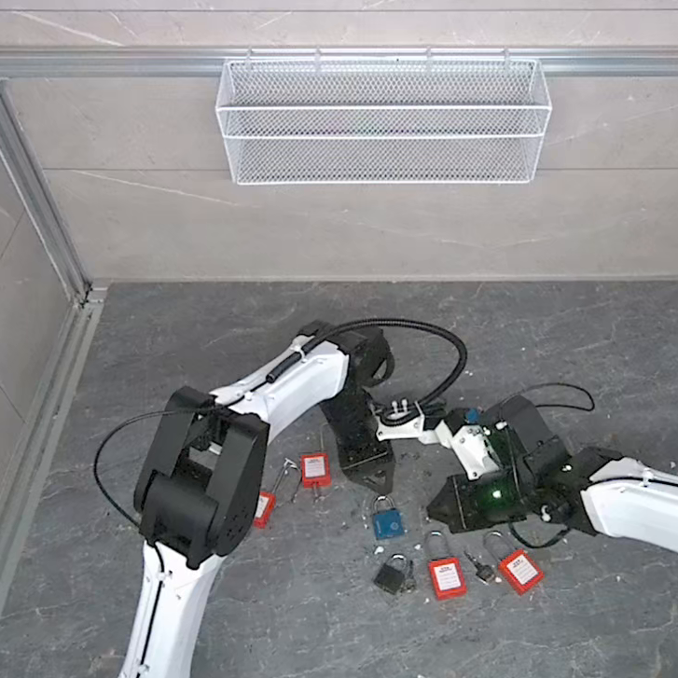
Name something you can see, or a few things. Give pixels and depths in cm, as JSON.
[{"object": "small black padlock", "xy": [391, 575], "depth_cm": 89.2}, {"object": "blue padlock", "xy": [389, 522], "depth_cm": 93.0}]
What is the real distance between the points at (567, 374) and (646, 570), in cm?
32.9
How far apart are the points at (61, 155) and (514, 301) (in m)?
0.79
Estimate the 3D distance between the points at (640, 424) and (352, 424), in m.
0.48
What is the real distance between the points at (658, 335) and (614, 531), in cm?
61.8
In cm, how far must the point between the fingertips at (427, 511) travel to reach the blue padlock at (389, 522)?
7.1
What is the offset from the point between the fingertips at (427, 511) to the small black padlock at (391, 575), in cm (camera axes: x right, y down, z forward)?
-4.7, 8.6, 0.6
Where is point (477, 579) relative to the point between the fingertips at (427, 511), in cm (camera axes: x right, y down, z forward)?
6.6, 9.0, 0.3
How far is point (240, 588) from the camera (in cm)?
88.6
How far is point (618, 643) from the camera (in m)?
0.84
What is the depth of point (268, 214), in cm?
116.8
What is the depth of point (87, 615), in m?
0.86
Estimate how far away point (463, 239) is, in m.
1.20
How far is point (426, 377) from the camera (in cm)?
110.8
